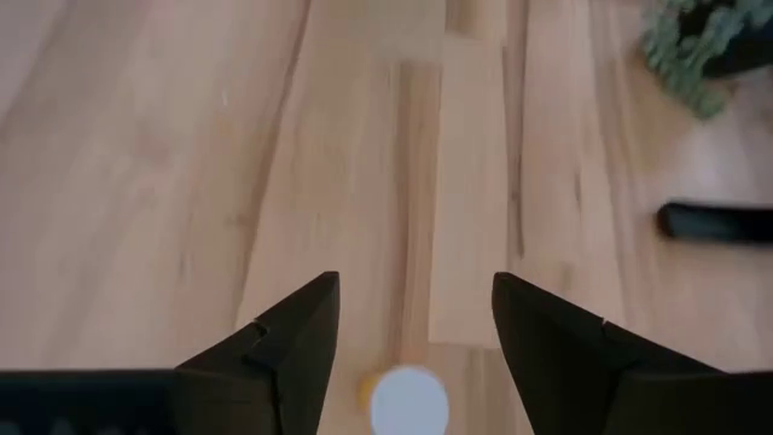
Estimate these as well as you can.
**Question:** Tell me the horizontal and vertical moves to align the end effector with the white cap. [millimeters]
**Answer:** 3 mm left and 43 mm down.

